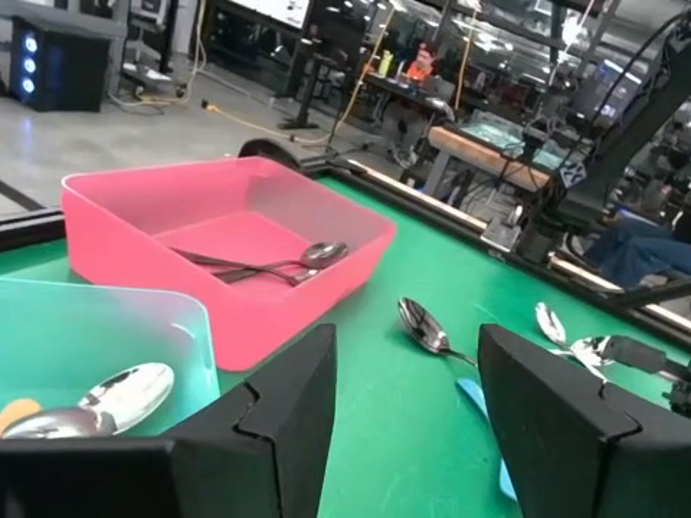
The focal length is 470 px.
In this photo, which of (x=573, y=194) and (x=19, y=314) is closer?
(x=19, y=314)

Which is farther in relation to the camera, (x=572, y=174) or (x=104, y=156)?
(x=104, y=156)

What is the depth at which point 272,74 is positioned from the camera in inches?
192.10

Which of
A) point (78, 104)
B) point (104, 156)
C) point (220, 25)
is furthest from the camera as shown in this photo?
point (220, 25)

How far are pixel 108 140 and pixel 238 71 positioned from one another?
2.690 meters

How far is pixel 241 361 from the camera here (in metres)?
0.311

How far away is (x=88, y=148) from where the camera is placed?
2473 millimetres

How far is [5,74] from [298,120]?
2.155m

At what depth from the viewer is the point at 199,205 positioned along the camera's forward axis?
1.507ft

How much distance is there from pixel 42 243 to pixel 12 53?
2980 mm

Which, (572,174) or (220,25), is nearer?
(572,174)

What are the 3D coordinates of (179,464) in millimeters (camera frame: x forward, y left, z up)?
(36, 13, -16)

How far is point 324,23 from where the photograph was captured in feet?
11.672

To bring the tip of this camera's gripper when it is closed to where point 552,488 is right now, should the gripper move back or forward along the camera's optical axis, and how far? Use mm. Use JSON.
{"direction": "back", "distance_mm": 38}

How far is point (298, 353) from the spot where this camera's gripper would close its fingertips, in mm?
32

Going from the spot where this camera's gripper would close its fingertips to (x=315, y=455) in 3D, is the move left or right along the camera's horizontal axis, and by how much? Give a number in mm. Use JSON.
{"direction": "left", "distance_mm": 20}

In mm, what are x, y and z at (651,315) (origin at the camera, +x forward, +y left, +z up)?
(675, -459, -85)

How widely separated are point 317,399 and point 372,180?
0.758 meters

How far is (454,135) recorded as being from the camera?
194.6 cm

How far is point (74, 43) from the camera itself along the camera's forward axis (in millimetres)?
2670

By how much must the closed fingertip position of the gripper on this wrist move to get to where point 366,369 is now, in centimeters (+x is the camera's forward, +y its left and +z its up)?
(25.9, -0.2, -6.7)

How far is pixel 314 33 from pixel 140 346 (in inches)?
150.25

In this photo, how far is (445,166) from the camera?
201.9cm

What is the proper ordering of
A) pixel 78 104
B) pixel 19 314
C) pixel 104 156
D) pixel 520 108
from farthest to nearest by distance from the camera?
1. pixel 520 108
2. pixel 78 104
3. pixel 104 156
4. pixel 19 314

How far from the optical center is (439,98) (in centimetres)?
357.0

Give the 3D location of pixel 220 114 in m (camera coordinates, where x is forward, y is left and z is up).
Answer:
(3.869, 1.018, 1.186)

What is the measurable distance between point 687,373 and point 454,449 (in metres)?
0.208
